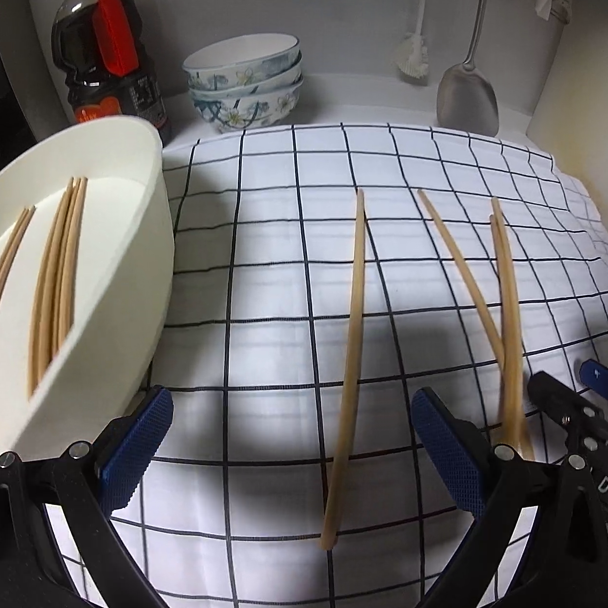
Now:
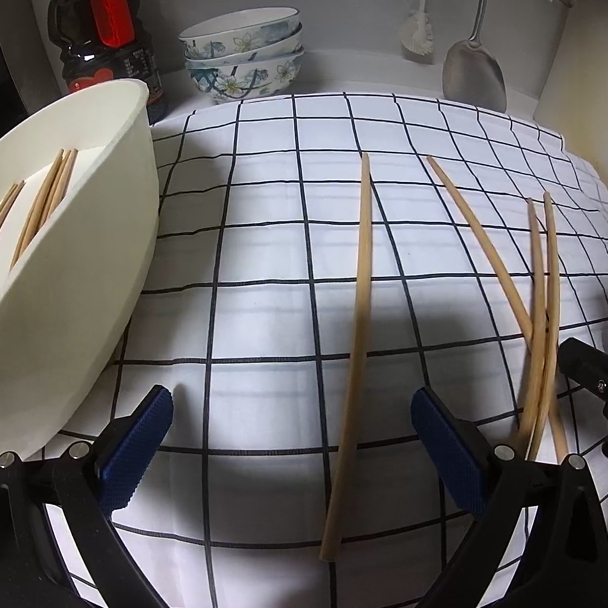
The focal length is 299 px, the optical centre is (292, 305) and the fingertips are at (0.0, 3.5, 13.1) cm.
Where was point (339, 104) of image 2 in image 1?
[336, 137]
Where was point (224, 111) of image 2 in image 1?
[228, 142]
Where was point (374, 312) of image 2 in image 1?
[365, 344]
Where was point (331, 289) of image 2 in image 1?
[328, 325]
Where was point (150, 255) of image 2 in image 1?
[169, 291]
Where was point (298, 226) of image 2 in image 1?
[299, 266]
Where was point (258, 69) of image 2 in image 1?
[260, 102]
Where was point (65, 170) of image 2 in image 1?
[78, 199]
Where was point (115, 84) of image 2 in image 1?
[124, 121]
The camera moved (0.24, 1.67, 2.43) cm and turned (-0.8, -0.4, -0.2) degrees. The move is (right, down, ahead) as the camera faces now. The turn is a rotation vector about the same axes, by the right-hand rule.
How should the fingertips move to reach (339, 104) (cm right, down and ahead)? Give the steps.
Match in image 1: (336, 137)
Lens distortion: too large to triangulate
Estimated depth ~ 21.4 cm
Right of the camera ~ 4.0 cm
Down from the camera ~ -17.3 cm
Offset = (right, down, depth) - fingertips = (4.0, -17.3, 21.4) - (0.0, 3.5, 13.1) = (4.0, -20.8, 8.3) cm
Would closing now pinch that exact spot? no
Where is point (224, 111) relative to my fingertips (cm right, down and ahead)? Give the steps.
Match in image 1: (228, 142)
Lens distortion: too large to triangulate
Estimated depth ~ 21.5 cm
Right of the camera ~ -5.9 cm
Down from the camera ~ -16.8 cm
Offset = (right, down, depth) - fingertips = (-5.9, -16.8, 21.5) - (0.0, 3.5, 13.1) = (-5.9, -20.3, 8.4) cm
Would closing now pinch that exact spot? no
